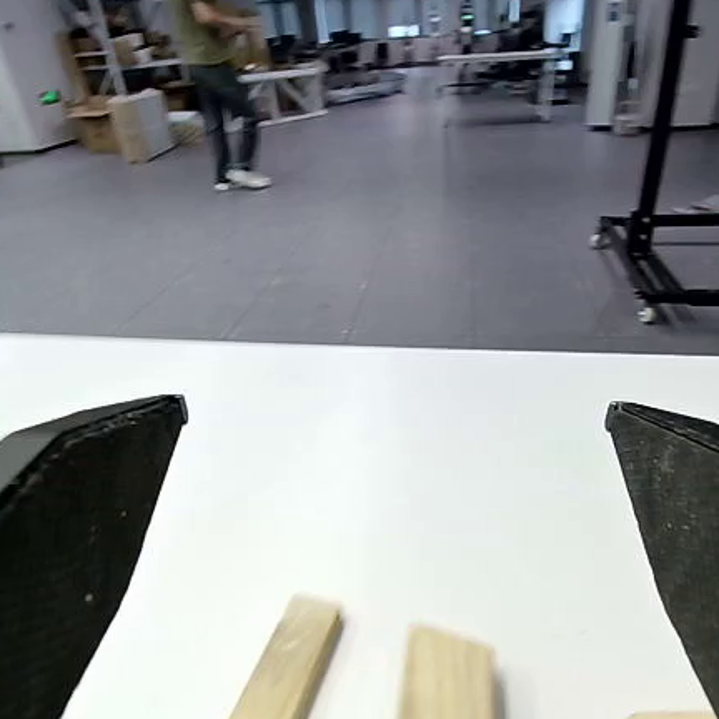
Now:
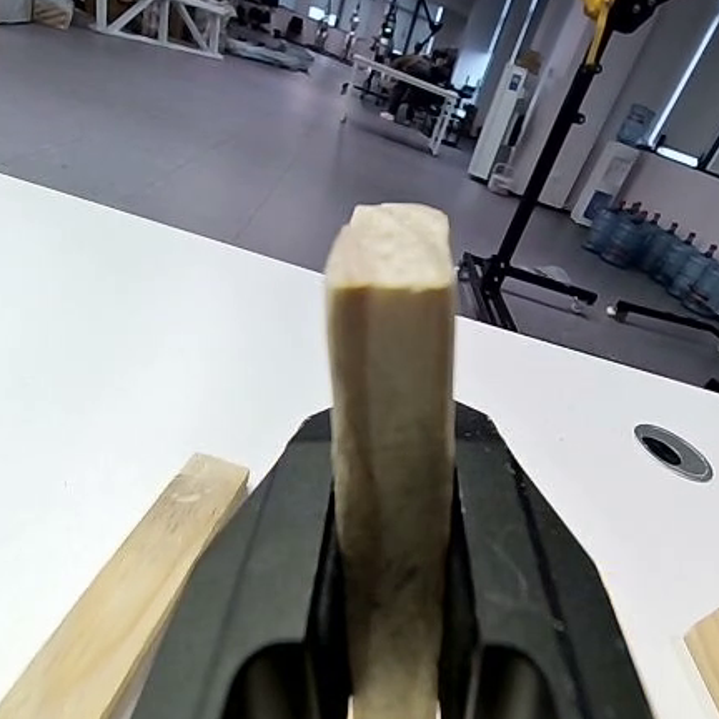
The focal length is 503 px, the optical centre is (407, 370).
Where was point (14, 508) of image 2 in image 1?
[168, 669]
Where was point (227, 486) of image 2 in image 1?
[320, 628]
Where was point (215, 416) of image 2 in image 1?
[317, 542]
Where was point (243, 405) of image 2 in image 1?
[341, 522]
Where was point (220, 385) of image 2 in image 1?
[321, 505]
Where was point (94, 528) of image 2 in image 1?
[224, 680]
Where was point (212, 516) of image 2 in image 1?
[308, 663]
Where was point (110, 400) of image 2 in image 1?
[234, 544]
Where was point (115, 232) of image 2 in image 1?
[234, 365]
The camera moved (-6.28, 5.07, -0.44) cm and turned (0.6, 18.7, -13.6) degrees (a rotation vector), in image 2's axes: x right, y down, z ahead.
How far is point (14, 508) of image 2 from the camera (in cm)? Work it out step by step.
Same point in image 1: (168, 669)
Lens distortion: small
Without the rotation = (168, 669) rotated by (-0.6, -18.7, 13.6) degrees = (-177, 658)
Parallax in x = -177 − 14 = -191 px
Pixels from centre = -177 − 407 = -584 px
Depth = (focal length × move right − pixels from centre × move ahead) ÷ parallax = (503 × (-6.28) − (-584) × (-0.44)) ÷ (-191) = (-3158.84 − 256.96) ÷ (-191) = -3415.8 ÷ (-191) = 17.9 cm
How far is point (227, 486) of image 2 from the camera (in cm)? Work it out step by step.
Same point in image 1: (320, 628)
Lens distortion: small
Without the rotation = (320, 628) rotated by (-0.6, -18.7, 13.6) degrees = (62, 619)
Parallax in x = 62 − 227 = -165 px
Pixels from centre = 62 − 407 = -345 px
Depth = (focal length × move right − pixels from centre × move ahead) ÷ parallax = (503 × (-6.28) − (-345) × (-0.44)) ÷ (-165) = (-3158.84 − 151.8) ÷ (-165) = -3310.64 ÷ (-165) = 20.1 cm
